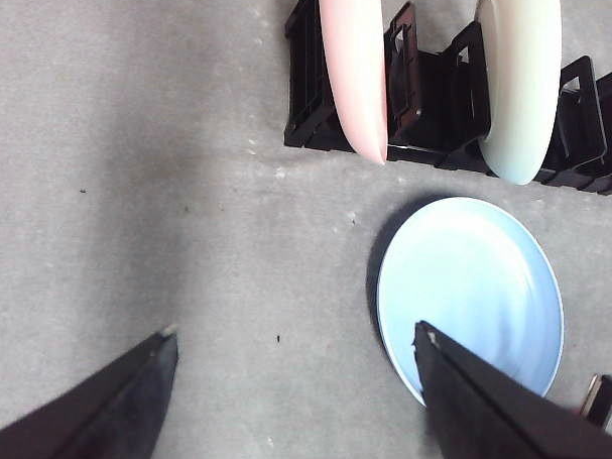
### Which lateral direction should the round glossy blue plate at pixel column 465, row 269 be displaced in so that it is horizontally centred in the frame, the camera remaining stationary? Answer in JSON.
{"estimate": "left"}

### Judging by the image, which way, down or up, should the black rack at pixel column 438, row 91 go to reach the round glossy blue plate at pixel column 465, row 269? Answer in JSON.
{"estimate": "down"}

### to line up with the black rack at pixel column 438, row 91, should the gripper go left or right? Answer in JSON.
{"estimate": "right"}

